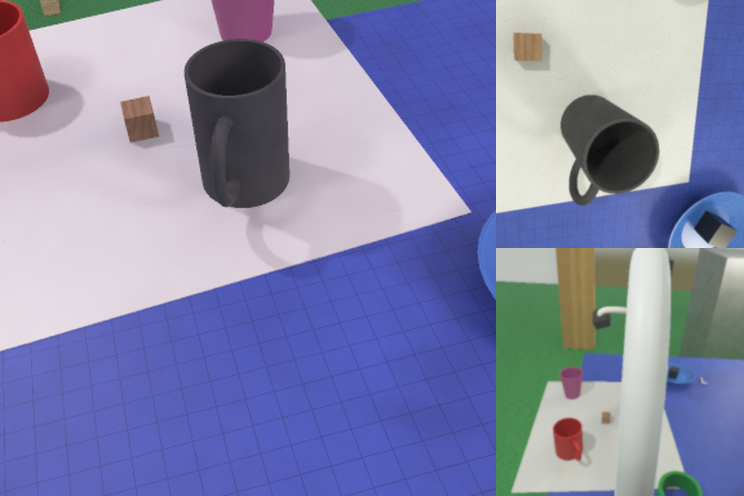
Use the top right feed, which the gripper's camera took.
How far does the point at (627, 151) lie from the point of view of this shot?
Approximately 12.5 in.
what is distance of the block at pixel (527, 47) to the camera
Approximately 10.9 in.
Determine whether the mug at pixel (610, 151) is positioned at a distance of less than 31 in from the camera. Answer yes or no.
Yes.
Let me know how far beyond the point at (630, 168) the point at (657, 206) sits along the viewing direction.
Approximately 5.1 in.
what is distance between the mug at pixel (610, 151) and the block at pixel (527, 47)
Approximately 5.8 in.
Along the viewing direction, how far away is the point at (643, 106)?
Approximately 14.6 in.
